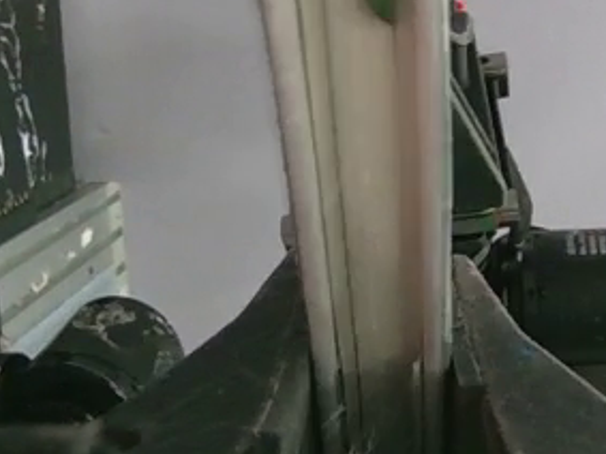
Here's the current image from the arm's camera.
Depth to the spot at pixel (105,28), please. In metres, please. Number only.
0.695
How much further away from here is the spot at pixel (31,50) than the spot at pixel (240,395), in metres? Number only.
0.520
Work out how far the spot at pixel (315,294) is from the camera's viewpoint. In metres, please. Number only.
0.092
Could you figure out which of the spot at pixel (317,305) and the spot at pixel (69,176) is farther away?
spot at pixel (69,176)
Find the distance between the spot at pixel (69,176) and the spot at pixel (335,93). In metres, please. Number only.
0.621
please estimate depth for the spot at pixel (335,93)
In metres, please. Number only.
0.080
